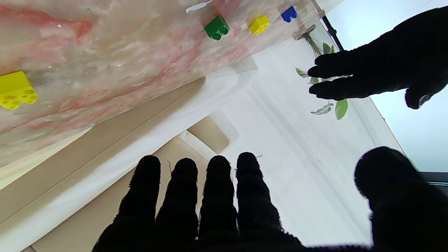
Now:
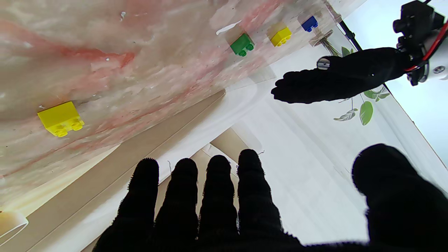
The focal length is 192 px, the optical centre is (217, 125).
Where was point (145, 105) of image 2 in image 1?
[113, 84]
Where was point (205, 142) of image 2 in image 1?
[182, 129]
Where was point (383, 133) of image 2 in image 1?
[355, 128]
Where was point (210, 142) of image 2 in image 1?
[187, 129]
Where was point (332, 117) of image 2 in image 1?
[309, 110]
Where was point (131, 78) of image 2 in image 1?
[92, 52]
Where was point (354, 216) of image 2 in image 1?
[323, 205]
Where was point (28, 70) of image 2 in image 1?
out of view
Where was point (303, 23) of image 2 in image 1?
[283, 13]
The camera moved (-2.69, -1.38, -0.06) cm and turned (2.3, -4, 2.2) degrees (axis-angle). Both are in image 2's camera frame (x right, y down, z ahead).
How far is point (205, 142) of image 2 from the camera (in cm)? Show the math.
In image 1: (182, 129)
Lens distortion: small
Corrected for the turn = (182, 129) rotated by (-2.3, 4, -2.2) degrees = (196, 138)
Shift in x = 196 - 205 = -9 px, too small to triangulate
Depth ~ 56.8 cm
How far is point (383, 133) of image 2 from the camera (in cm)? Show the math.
In image 1: (355, 128)
Lens distortion: small
Corrected for the turn = (355, 128) rotated by (-2.3, 4, -2.2) degrees = (377, 130)
Shift in x = 377 - 383 = -6 px, too small to triangulate
Depth ~ 84.0 cm
